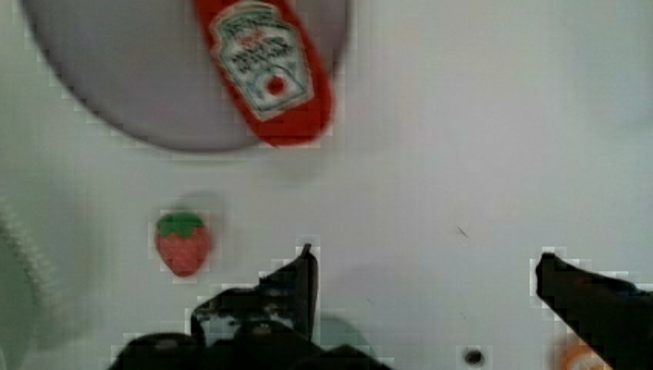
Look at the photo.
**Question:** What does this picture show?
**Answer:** A robot gripper's black fingers are over a white surface with a small toy-like strawberry and a red Heinz-style ketchup bottle lying partly on a round grey plate.

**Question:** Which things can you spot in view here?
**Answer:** Ketchup bottle, strawberry, round grey plate, black gripper fingers

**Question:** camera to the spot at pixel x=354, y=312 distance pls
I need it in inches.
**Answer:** About 14.7 inches.

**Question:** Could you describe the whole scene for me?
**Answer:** The camera looks down on a pale, mostly bare surface, with black gripper fingers reaching in from the bottom and right. A red ketchup bottle rests across the edge of a round grey dish at the top, and a red strawberry with a green top sits by itself on the left. Part of an orange and white object peeks in at the lower right corner.

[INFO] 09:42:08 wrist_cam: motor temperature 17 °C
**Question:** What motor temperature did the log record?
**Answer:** 17 °C

